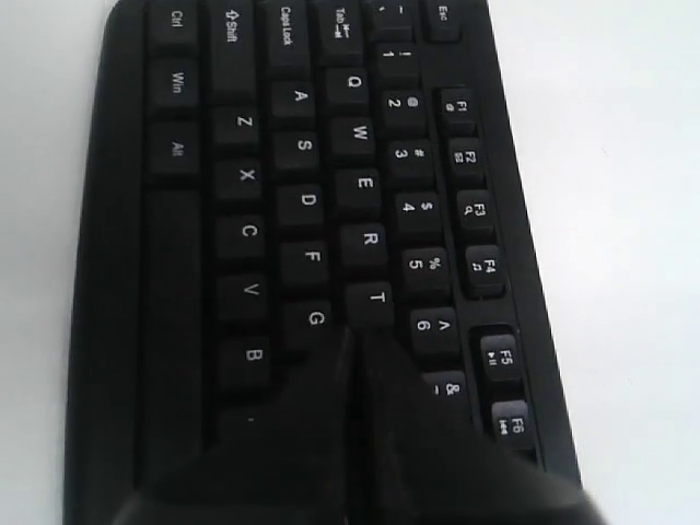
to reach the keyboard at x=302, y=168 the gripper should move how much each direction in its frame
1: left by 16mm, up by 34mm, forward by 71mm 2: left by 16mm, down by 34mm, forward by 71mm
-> 1: left by 16mm, up by 34mm, forward by 71mm
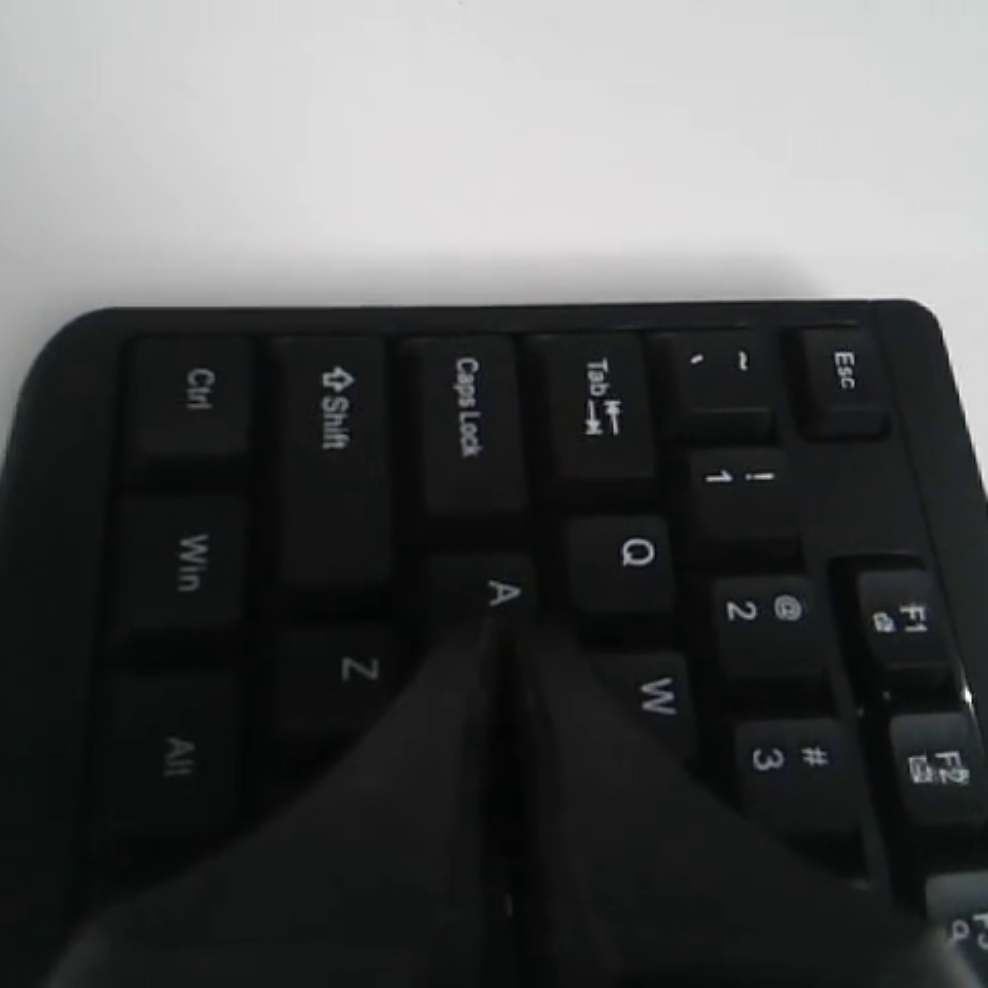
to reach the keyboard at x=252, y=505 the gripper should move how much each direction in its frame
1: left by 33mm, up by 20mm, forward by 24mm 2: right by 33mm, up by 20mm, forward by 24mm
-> 1: left by 33mm, up by 20mm, forward by 24mm
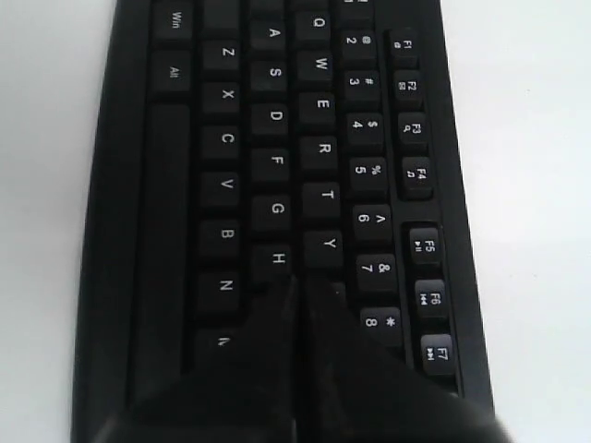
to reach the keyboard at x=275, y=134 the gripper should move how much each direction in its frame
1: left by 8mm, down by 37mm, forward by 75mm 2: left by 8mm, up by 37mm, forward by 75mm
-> 2: left by 8mm, up by 37mm, forward by 75mm
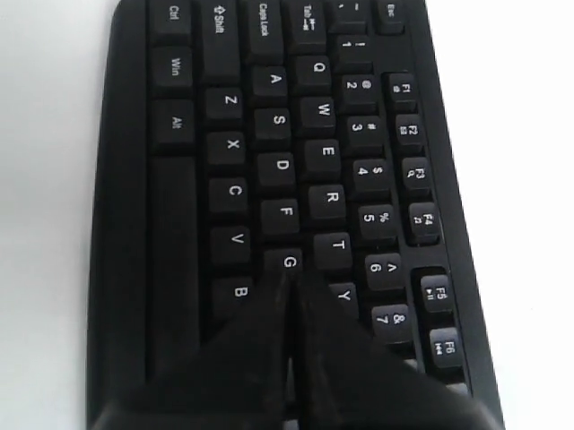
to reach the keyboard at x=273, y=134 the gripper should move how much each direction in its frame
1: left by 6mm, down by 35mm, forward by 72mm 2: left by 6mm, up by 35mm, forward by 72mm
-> 2: left by 6mm, up by 35mm, forward by 72mm
